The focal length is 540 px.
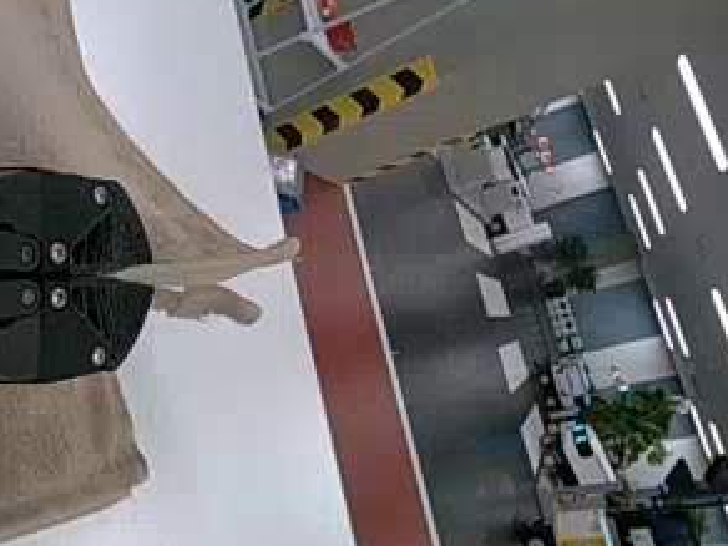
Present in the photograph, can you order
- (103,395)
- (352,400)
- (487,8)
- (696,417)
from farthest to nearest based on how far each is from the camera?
(696,417) → (352,400) → (487,8) → (103,395)

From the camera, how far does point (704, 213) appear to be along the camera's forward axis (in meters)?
6.875

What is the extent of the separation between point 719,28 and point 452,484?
2884 mm

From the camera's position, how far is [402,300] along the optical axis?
12.521ft

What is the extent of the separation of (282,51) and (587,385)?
8.352m

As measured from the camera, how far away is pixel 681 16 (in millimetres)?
2190

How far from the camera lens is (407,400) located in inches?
130.36

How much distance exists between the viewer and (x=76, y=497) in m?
0.255

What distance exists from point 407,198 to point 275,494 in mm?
4472

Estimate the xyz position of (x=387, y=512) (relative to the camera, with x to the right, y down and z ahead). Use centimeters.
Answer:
(11.5, 119.4, 270.2)

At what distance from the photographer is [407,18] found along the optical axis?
2.190 meters

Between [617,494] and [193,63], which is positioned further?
[617,494]

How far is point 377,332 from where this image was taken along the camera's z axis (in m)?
3.208

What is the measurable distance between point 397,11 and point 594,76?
3.208 ft

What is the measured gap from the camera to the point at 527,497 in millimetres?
5514

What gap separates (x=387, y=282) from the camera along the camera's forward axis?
3.626 metres

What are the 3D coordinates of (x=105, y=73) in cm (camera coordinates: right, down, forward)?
(-18.5, -14.3, 37.7)

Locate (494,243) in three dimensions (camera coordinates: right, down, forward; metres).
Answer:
(2.117, -0.488, 8.942)

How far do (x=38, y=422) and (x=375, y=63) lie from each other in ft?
7.207

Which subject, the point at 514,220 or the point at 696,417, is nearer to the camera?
the point at 514,220

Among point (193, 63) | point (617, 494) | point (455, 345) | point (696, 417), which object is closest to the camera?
point (193, 63)

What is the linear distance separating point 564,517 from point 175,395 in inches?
207.02
